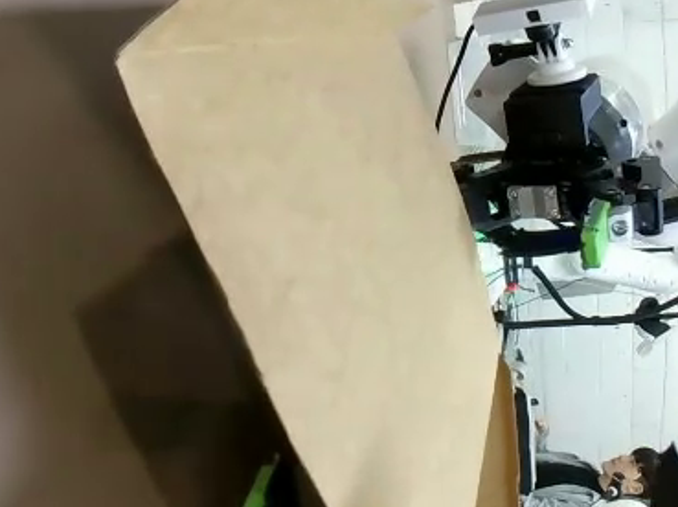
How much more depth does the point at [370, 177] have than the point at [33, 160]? around 4.3 cm
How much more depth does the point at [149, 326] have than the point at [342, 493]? around 7.6 cm
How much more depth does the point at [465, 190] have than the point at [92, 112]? around 21.3 cm
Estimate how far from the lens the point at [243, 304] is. around 11.7 cm
